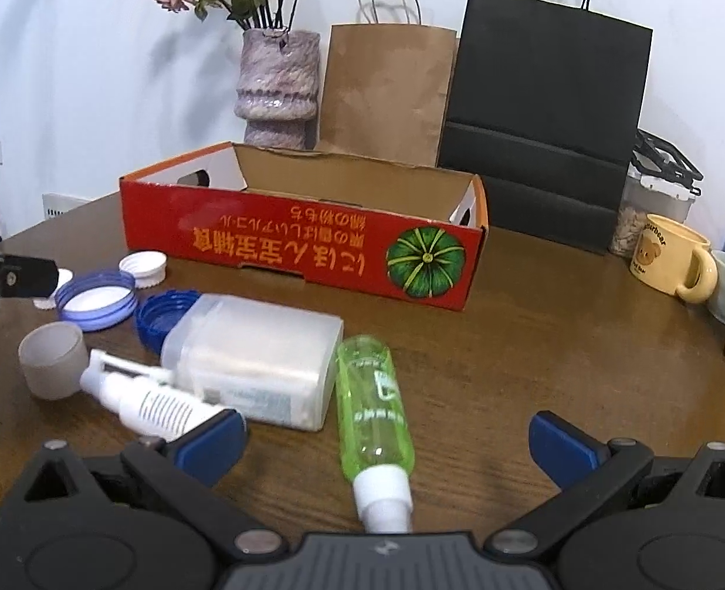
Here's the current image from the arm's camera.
Prompt: How far would I have to move to get from the surface at (x=375, y=105) to the surface at (x=656, y=9) in a straight line? Answer in centimeters. Roughly is fine.
Response: 48

Prompt: How far would I have to move to get from the surface at (x=329, y=331) to the surface at (x=456, y=74) in a straight line? Answer in centimeters. Roughly is fine.
Response: 45

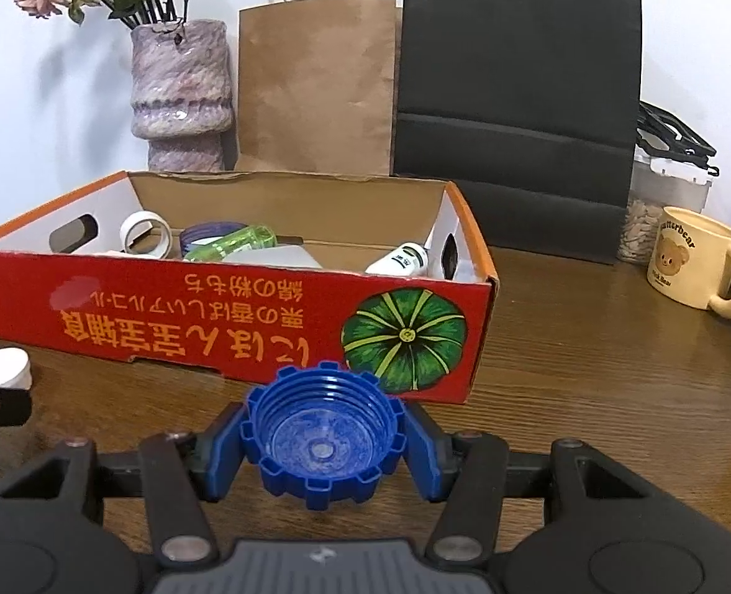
Prompt: How far would I have to move to get from the surface at (x=89, y=290) to the surface at (x=419, y=506) in a straight line? Answer in centimeters. Roughly is fine.
Response: 20

Prompt: How far would I have to move to get from the surface at (x=229, y=278) to the surface at (x=653, y=59) in a straight line? Answer in centimeters. Roughly is fine.
Response: 58

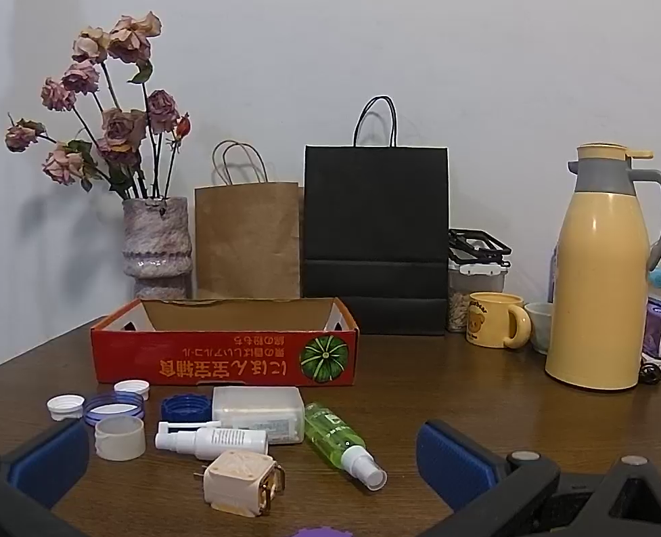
Prompt: How far would I have to move to get from the surface at (x=257, y=131) to the surface at (x=49, y=213) in a straight line? Answer in centimeters. Roughly is fine.
Response: 51

Prompt: How far would I have to move to get from the surface at (x=342, y=433) to the surface at (x=383, y=282) in a straight line? Answer in centimeters. Roughly is fine.
Response: 49

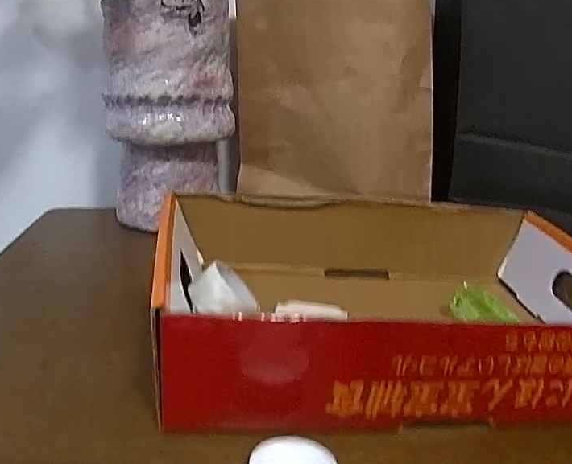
Prompt: How far would I have to move to get from the surface at (x=279, y=198) to the surface at (x=510, y=453) in a straight line? Answer in centimeters. Roughly is fine.
Response: 28

Prompt: How far would I have to move to get from the surface at (x=487, y=170) to the surface at (x=195, y=89) in a straight line? Answer in centimeters. Roughly is fine.
Response: 30

